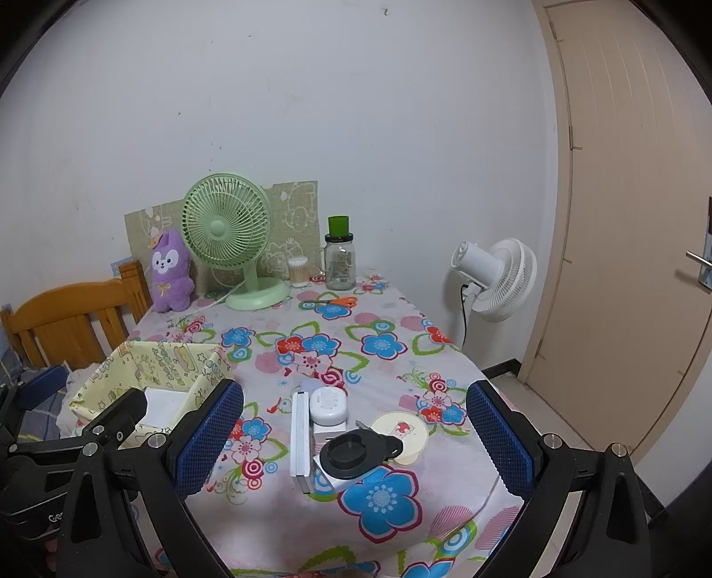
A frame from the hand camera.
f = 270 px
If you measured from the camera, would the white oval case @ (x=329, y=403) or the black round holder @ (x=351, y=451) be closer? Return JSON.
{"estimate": "black round holder"}
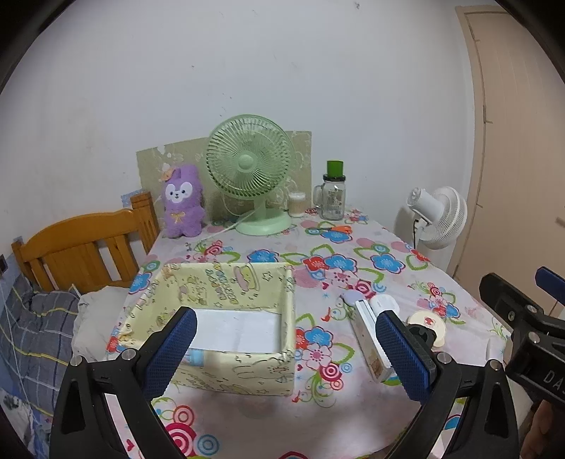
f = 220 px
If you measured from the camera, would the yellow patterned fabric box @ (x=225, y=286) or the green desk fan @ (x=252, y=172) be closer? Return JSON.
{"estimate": "yellow patterned fabric box"}
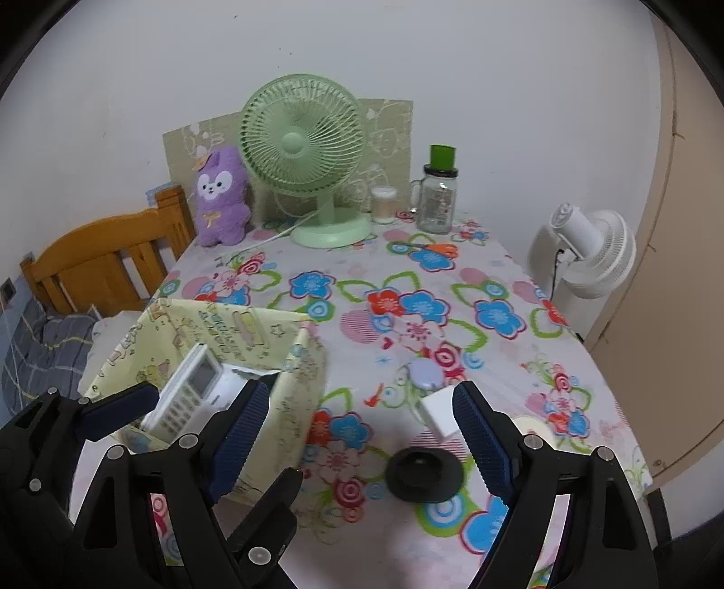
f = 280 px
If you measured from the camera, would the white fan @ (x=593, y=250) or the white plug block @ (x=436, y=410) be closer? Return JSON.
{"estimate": "white plug block"}
